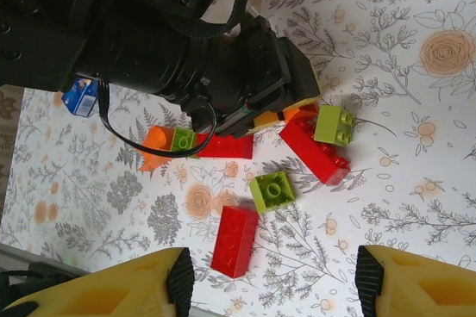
(1) Along the approach axis only, how far from the fingertips to the green brick seen at x=334, y=125?
Solution: approximately 19.0 cm
(2) What lateral offset separates the green brick seen at x=334, y=125 from the gripper's fingertips?
Solution: right 5.3 cm
